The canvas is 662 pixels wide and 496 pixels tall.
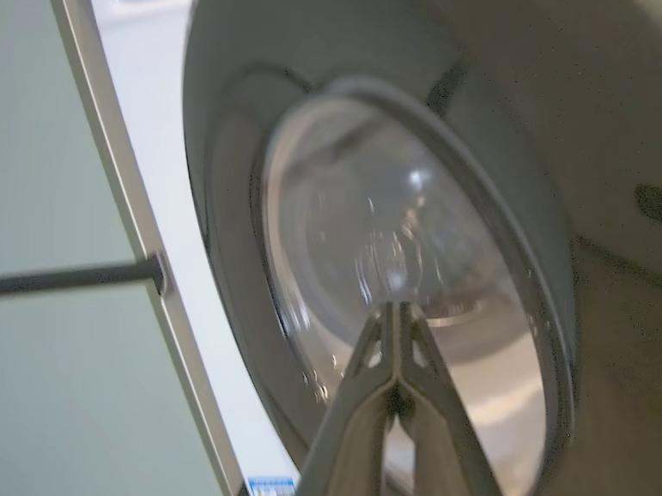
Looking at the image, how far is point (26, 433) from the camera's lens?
667 millimetres

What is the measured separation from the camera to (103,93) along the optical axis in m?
0.44

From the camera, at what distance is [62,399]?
0.62 m

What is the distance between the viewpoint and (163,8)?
39.6 cm

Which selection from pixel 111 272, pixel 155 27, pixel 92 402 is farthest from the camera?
pixel 92 402

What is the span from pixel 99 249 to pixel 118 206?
0.06 meters

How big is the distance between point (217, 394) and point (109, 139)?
0.33 m

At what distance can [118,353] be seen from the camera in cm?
57.4

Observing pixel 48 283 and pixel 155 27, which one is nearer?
pixel 155 27

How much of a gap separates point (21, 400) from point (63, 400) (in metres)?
0.07

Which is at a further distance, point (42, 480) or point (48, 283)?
point (42, 480)

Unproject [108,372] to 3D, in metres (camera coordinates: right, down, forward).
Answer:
(-0.285, 0.163, 0.590)

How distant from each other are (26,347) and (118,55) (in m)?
0.41

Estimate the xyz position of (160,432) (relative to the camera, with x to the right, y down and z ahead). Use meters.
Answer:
(-0.233, 0.255, 0.616)

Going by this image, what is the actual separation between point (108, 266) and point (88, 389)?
0.20 meters

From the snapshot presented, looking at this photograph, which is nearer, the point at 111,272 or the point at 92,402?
the point at 111,272

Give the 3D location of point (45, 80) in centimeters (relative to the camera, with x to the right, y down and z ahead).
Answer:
(-27.6, -16.4, 44.9)

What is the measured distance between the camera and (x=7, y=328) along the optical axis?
0.59 m

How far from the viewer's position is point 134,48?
1.366ft

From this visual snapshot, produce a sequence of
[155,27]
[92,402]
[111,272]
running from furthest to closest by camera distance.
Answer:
[92,402], [111,272], [155,27]

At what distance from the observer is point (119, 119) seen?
44.9 centimetres

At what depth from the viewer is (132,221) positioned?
49.8 cm

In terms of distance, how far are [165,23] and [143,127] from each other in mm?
100
